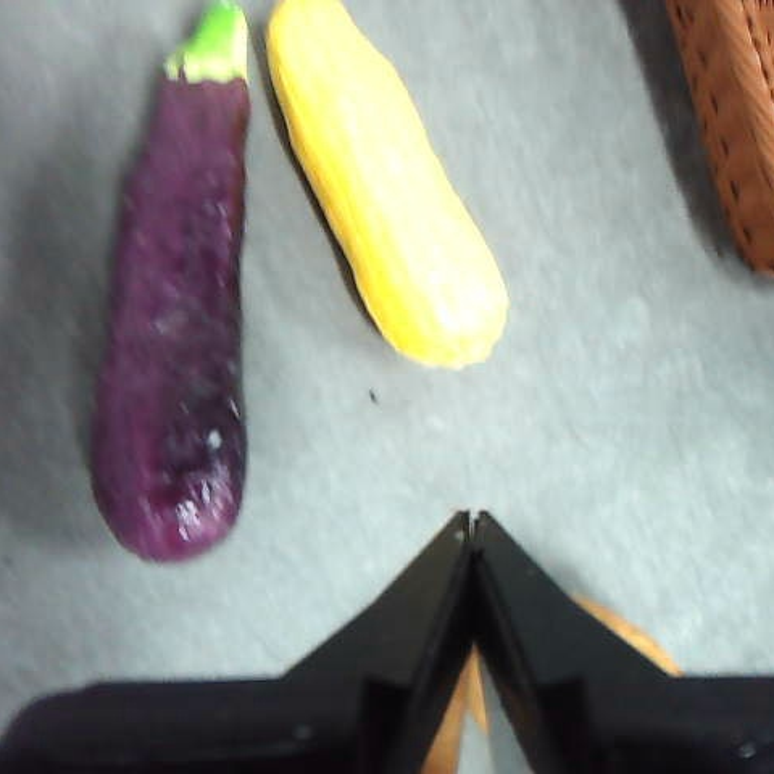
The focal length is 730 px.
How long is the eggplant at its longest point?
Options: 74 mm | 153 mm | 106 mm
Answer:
153 mm
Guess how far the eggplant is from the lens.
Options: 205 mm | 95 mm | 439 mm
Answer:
205 mm
